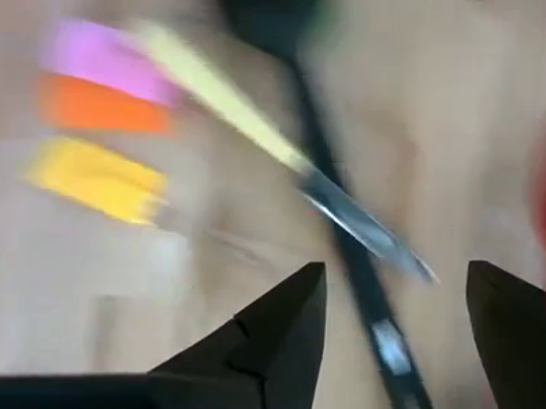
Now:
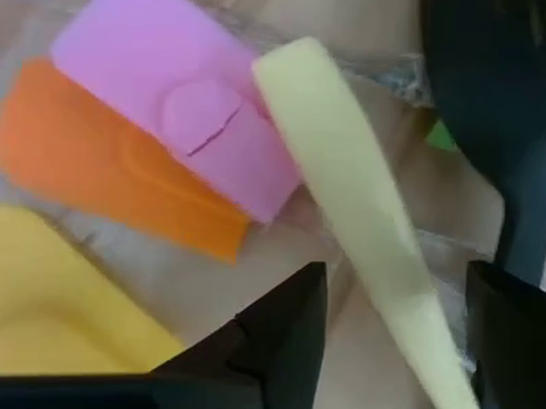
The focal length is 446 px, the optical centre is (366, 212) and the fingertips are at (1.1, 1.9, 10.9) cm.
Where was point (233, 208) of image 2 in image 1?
[155, 106]
